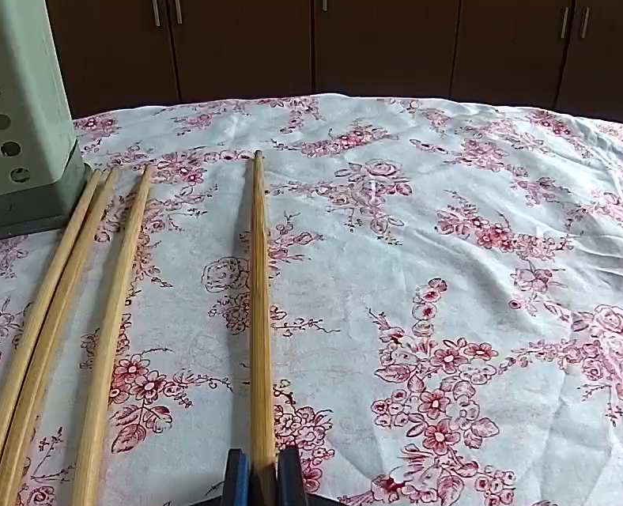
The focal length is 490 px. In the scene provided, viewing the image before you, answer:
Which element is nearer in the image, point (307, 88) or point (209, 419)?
point (209, 419)

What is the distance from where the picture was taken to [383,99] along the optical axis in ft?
1.096

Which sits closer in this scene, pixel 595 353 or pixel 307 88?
pixel 595 353

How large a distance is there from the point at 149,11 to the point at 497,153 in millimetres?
1176

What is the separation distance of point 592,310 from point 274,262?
5.25 inches

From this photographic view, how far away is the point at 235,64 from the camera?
1287mm

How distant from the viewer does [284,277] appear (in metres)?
0.186

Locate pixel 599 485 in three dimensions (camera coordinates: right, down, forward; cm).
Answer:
(9.0, 6.5, 11.7)

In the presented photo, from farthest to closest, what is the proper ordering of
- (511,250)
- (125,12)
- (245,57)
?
(245,57)
(125,12)
(511,250)

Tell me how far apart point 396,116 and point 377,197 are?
10.7 cm

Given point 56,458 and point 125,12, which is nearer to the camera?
point 56,458

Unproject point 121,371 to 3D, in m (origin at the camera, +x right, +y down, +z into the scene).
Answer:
(-0.062, 0.038, 0.147)

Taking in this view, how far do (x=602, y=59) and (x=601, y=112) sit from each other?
7.99 inches

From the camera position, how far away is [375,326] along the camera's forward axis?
16.7 cm

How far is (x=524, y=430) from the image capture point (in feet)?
0.439

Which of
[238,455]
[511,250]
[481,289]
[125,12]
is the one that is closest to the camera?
[238,455]

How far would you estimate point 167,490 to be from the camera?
0.116 metres

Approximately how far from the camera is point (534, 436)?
132 mm

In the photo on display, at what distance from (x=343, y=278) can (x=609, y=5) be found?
5.330 feet

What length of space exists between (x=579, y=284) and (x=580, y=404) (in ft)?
0.222

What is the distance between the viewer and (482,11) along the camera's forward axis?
1.237m

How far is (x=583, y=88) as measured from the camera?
139.8 centimetres

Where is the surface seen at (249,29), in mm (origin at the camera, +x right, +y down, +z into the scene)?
(-152, -616, 1228)
